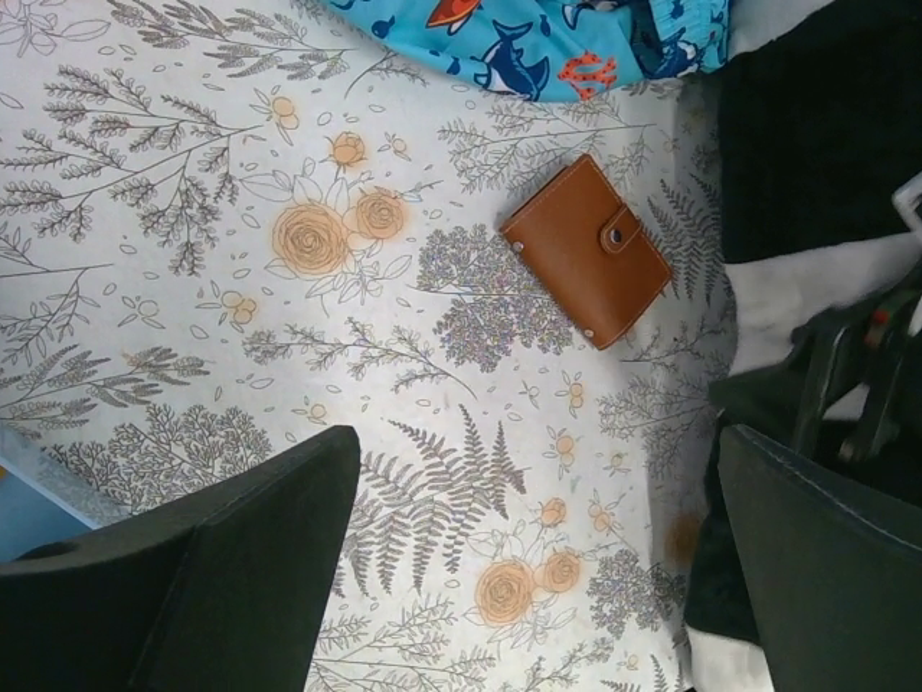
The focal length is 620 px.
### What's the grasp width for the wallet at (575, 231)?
roughly 105mm

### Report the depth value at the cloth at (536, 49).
roughly 394mm

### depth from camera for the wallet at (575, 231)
roughly 391mm

